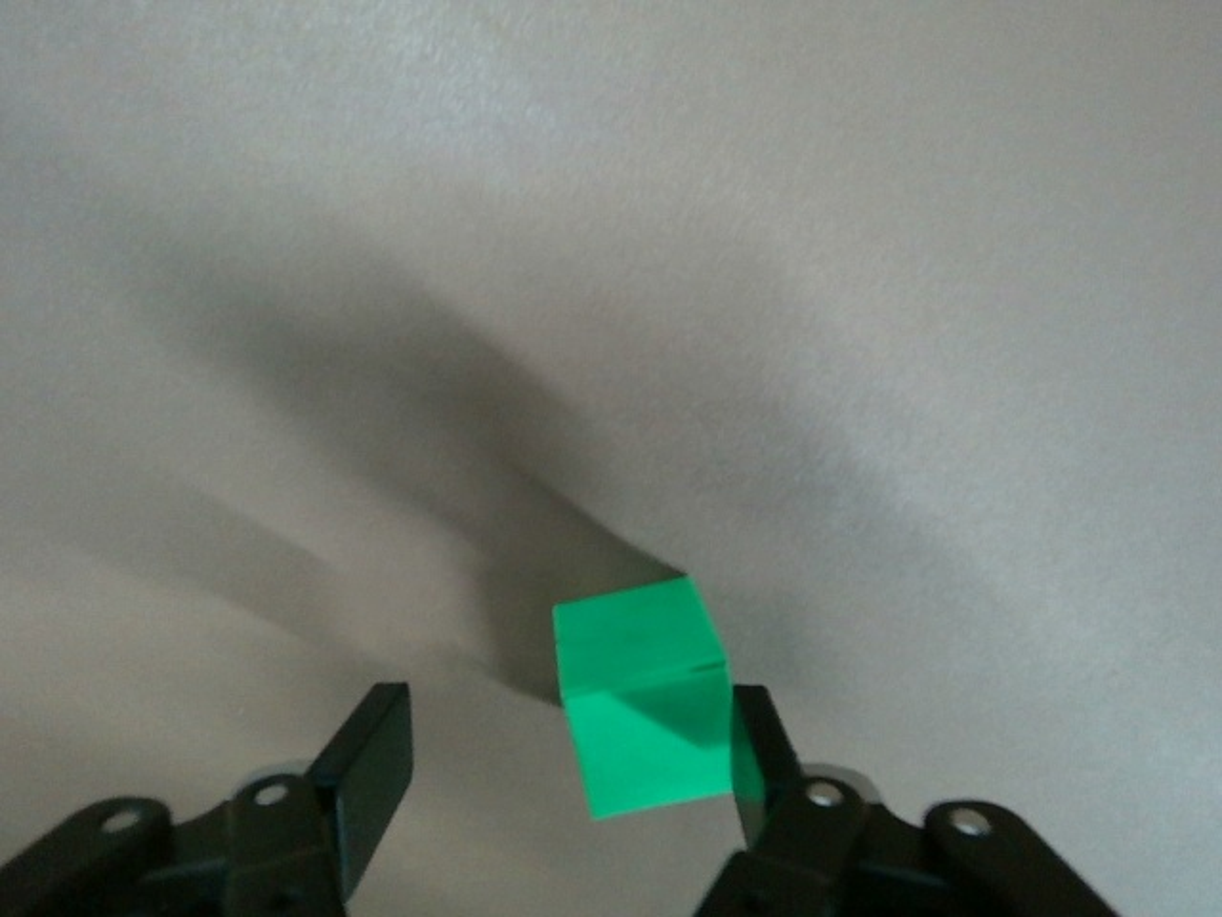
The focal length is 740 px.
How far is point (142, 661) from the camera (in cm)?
16.0
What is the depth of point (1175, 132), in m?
0.143
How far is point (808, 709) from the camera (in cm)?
18.6
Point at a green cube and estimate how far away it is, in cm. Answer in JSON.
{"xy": [646, 698], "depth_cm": 13.8}
